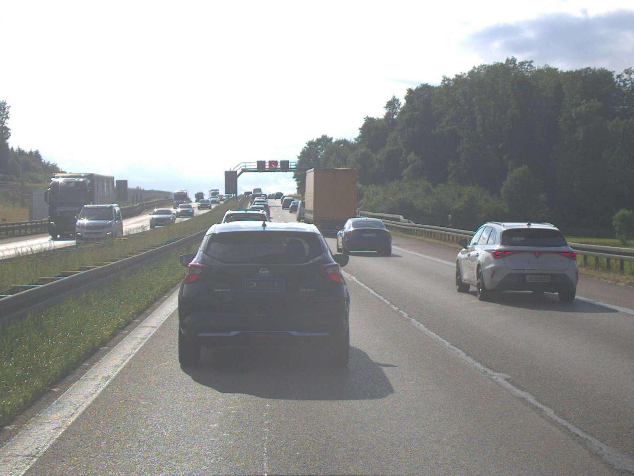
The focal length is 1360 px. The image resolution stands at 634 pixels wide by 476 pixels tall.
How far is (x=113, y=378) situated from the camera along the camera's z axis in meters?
12.8

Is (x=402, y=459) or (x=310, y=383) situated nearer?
(x=402, y=459)

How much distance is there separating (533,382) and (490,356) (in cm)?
247

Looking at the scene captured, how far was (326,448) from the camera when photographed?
9.09 meters

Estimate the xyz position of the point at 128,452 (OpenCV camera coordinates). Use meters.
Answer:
(-1.22, 1.38, 8.79)

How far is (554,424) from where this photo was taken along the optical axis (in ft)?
33.3

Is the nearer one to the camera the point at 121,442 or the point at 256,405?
the point at 121,442

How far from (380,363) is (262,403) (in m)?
3.28

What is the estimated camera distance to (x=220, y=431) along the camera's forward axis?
9.74 metres

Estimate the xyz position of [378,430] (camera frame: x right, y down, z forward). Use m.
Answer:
(0.44, 1.38, 9.78)

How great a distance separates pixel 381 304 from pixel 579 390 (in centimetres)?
1135

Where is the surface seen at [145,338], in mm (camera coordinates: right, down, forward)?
(-2137, 1247, 16896)

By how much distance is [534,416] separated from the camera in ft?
34.4

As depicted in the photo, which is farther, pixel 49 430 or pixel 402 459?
pixel 49 430

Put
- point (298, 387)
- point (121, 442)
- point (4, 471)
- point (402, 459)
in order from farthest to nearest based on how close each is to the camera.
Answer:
point (298, 387) > point (121, 442) > point (402, 459) > point (4, 471)

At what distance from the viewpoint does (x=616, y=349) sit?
632 inches

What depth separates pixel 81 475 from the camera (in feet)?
26.5

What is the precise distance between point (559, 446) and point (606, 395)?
2.81 metres

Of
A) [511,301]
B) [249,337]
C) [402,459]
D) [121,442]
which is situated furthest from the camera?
[511,301]

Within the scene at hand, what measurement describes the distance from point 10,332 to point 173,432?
155 inches

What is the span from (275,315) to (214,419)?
3.10 metres

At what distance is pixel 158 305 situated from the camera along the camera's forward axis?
22.5 meters

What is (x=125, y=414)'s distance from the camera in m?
10.4
